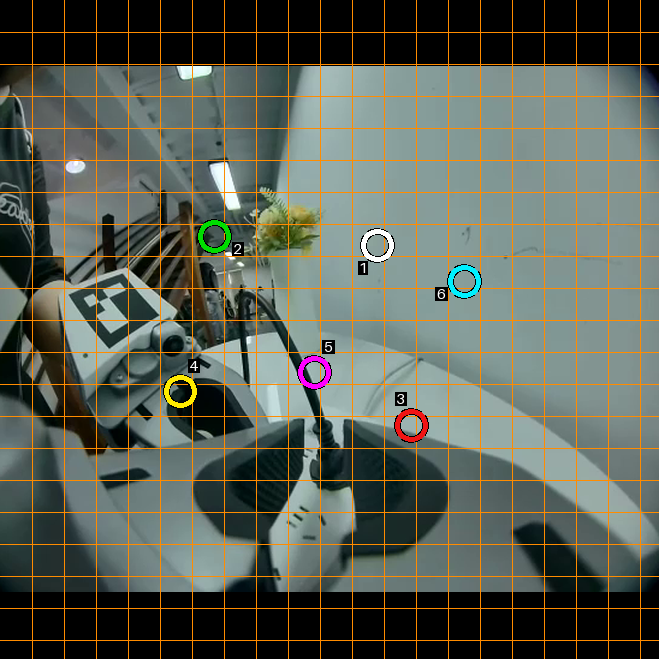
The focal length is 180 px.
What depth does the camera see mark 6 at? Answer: Approximately 23.2 cm.
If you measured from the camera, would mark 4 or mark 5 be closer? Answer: Mark 4.
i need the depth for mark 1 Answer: Approximately 42.0 cm.
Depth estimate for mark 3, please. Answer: Approximately 18.2 cm.
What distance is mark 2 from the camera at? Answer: Approximately 319.9 cm.
